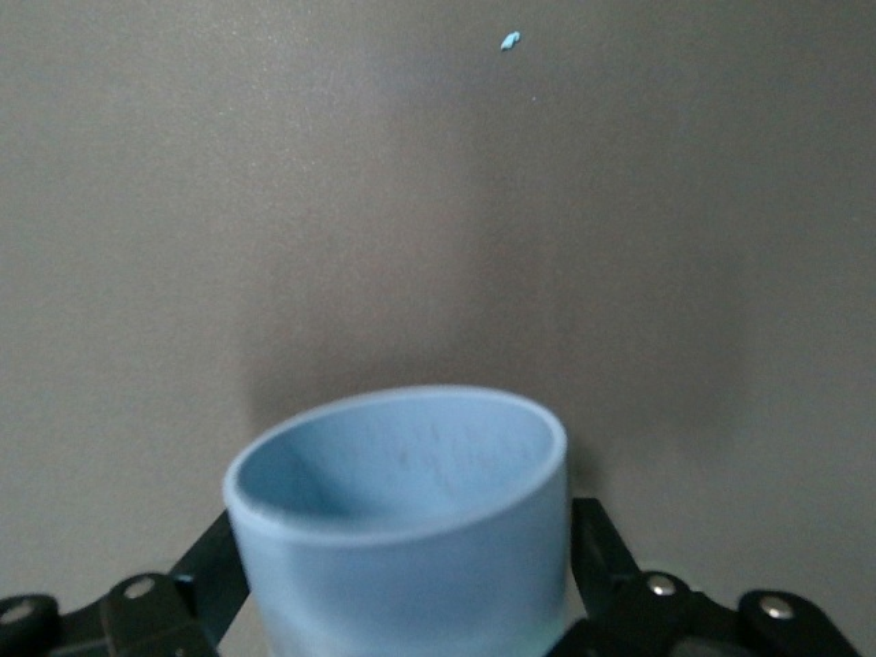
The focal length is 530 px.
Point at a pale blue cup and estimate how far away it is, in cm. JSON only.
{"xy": [400, 516], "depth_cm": 16.7}
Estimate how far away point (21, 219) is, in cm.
18.0
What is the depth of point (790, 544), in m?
0.171
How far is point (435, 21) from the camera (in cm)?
17.9
